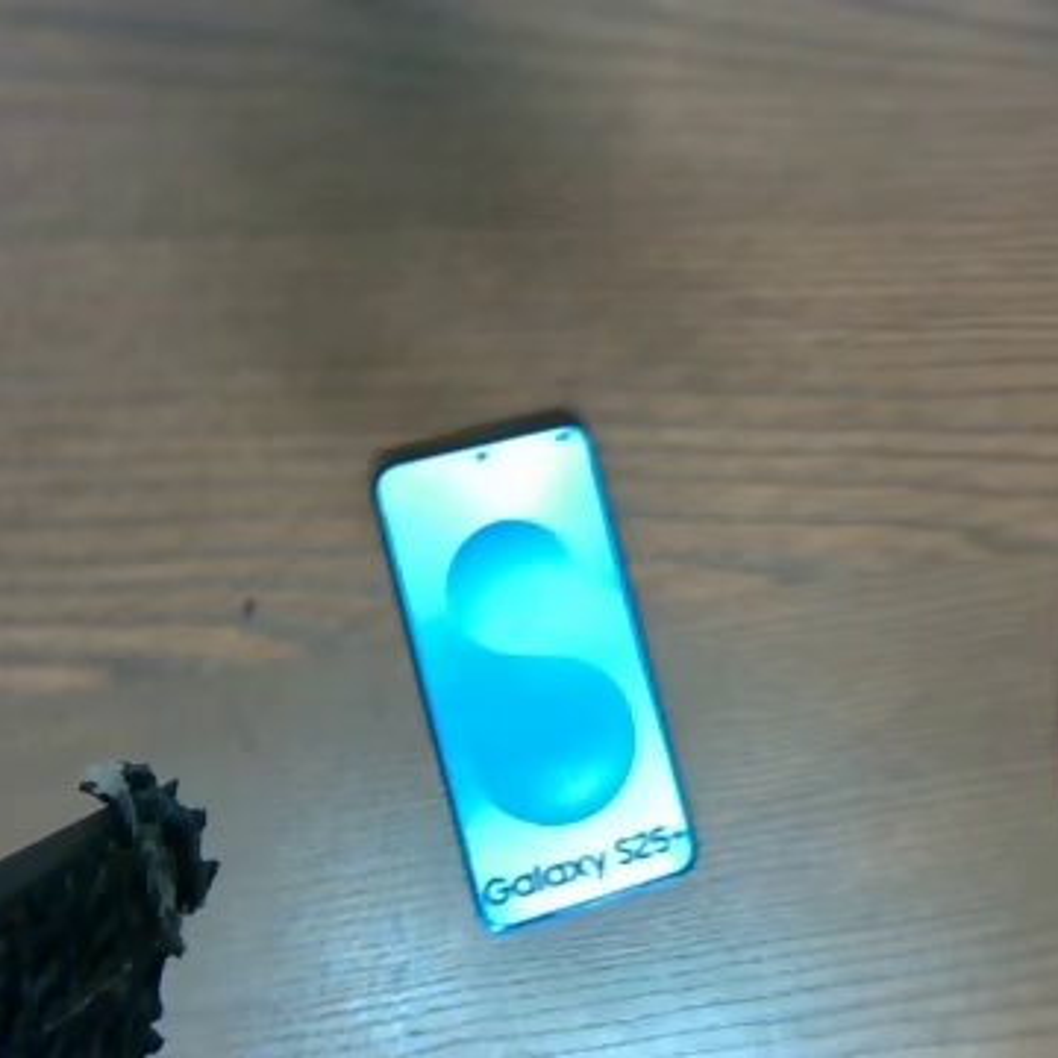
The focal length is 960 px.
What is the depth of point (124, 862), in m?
0.09
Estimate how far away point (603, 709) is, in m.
0.32
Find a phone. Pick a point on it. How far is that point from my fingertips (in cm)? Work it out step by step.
Where the fingertips would meet: at (646, 868), depth ≈ 9.5 cm
Phone: at (548, 730), depth ≈ 31.8 cm
Forward = object depth - fingertip depth = 31.8 - 9.5 = 22.3 cm
Right of the fingertips ≈ -3.5 cm
Down from the fingertips ≈ 3.3 cm
Straight-line distance = √(forward² + right² + down²) = √(22.3² + (-3.5)² + 3.3²) = 22.8 cm
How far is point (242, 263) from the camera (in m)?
0.32
